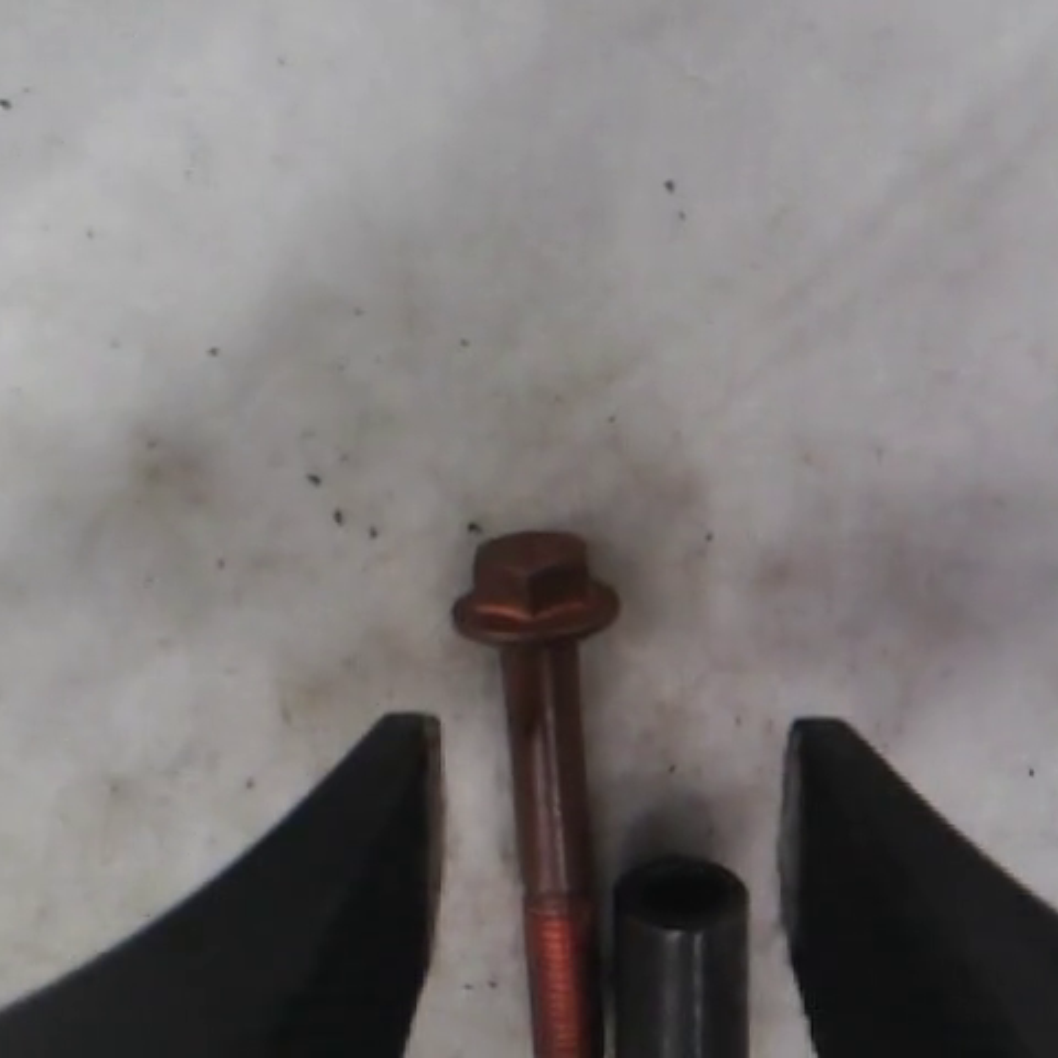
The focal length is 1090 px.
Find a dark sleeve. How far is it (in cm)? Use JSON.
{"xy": [679, 959], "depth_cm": 14.2}
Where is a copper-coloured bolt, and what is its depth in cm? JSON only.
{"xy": [549, 730], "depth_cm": 14.0}
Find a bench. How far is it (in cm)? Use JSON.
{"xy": [922, 289], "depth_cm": 14.6}
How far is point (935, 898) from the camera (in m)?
0.079
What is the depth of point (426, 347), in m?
0.138
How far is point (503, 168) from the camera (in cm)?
13.5
